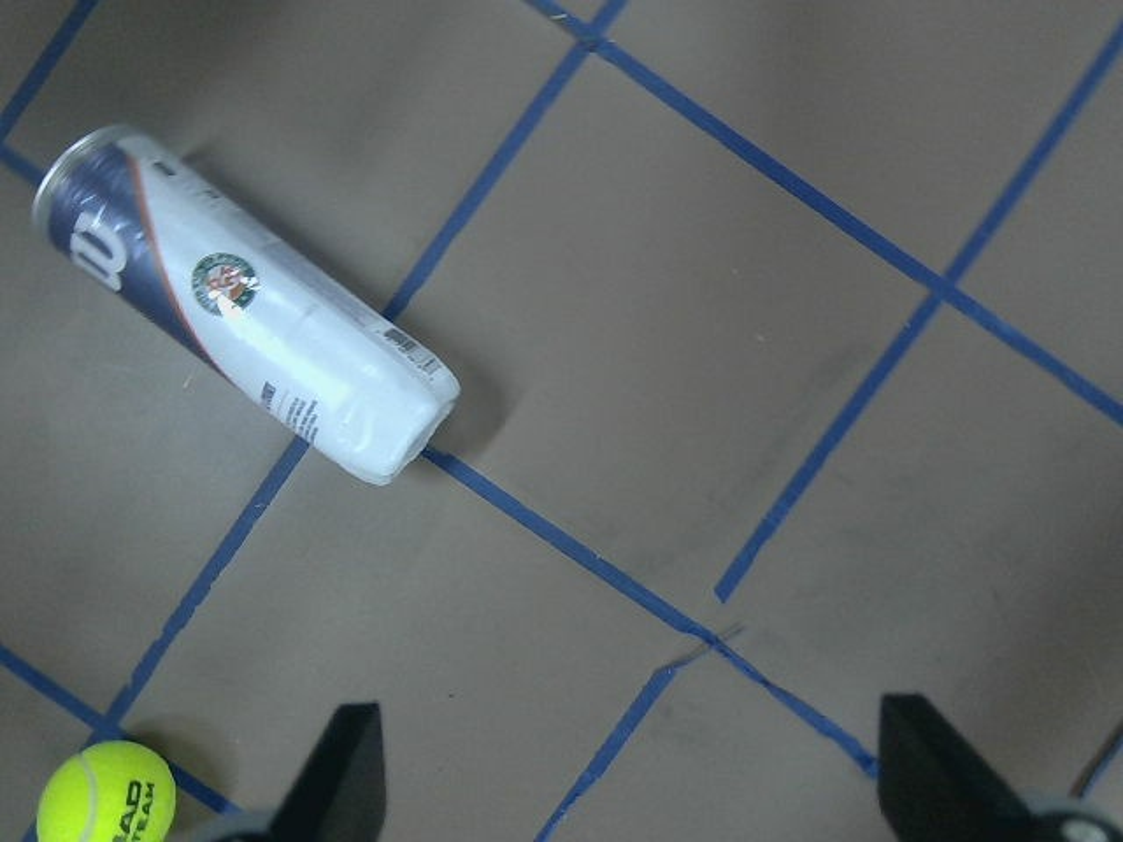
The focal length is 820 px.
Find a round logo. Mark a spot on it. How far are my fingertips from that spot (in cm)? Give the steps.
Where the fingertips would meet: at (625, 717), depth ≈ 16.0 cm
Round logo: at (223, 281), depth ≈ 38.4 cm
Ahead = object depth - fingertip depth = 38.4 - 16.0 = 22.4 cm
Right of the fingertips ≈ -17.3 cm
Down from the fingertips ≈ -12.5 cm
Distance = √(ahead² + right² + down²) = √(22.4² + (-17.3)² + (-12.5)²) = 30.9 cm
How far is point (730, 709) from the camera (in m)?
0.466
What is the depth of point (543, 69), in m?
0.454
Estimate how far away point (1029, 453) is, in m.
0.460
